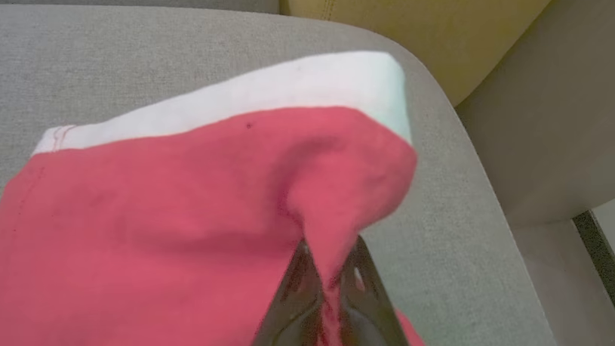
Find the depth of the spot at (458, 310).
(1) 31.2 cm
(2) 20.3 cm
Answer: 2
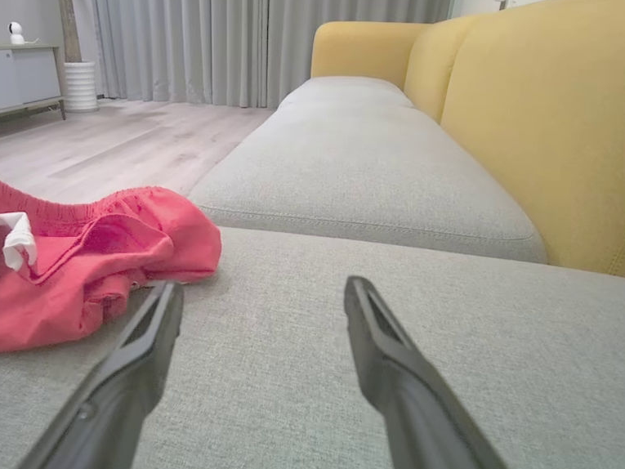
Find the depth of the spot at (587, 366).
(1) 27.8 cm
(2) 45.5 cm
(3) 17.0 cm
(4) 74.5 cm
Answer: 1
